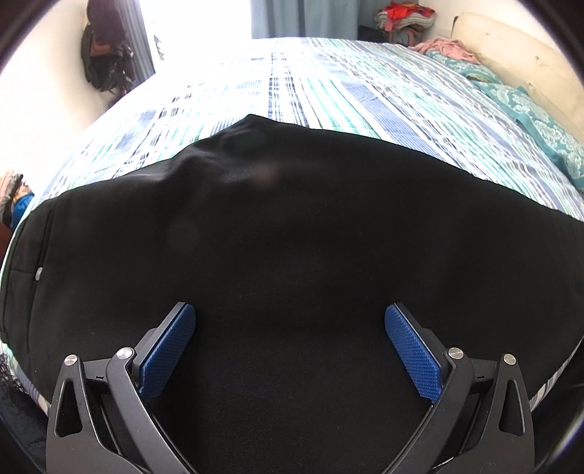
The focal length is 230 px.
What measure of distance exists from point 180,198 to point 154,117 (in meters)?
0.32

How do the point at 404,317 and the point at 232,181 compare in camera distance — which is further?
the point at 232,181

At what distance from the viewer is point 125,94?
1.41 m

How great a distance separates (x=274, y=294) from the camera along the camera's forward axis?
0.351 ft

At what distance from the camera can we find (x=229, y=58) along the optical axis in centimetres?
61.2

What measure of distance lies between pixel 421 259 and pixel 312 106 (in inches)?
10.00

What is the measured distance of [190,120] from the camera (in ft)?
0.89

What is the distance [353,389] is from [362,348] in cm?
2.1

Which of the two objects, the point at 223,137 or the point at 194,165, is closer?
the point at 194,165

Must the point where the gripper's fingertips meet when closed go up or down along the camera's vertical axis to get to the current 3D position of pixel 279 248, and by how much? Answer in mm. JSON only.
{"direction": "up", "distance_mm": 31}

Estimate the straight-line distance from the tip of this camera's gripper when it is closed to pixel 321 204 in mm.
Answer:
60

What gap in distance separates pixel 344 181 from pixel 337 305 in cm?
7.8

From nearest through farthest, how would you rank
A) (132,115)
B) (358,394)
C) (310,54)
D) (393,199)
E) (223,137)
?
(358,394) → (393,199) → (223,137) → (132,115) → (310,54)

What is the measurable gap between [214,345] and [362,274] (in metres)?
0.08

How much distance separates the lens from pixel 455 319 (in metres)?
0.10

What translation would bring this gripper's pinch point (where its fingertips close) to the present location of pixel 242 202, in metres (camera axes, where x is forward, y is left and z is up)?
(0.000, 0.028, 0.058)

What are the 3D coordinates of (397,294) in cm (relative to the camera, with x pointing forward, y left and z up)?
(10.8, -5.7, -2.8)

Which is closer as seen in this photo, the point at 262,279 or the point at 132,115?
the point at 262,279

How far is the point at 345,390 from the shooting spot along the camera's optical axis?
8.5cm

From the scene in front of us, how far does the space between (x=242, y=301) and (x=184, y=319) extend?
0.03 m

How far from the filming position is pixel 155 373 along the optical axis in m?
0.06

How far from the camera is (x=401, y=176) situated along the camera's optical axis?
141 mm

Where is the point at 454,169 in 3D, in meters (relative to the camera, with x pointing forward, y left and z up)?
(0.144, -0.137, 0.060)

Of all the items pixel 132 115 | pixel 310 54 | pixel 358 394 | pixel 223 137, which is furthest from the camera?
pixel 310 54

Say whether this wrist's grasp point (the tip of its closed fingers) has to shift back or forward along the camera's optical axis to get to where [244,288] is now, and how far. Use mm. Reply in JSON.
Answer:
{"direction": "back", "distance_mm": 21}

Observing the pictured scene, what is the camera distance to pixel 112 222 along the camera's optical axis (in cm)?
12.0

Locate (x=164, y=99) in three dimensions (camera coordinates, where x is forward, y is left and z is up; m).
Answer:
(0.373, 0.280, 0.318)
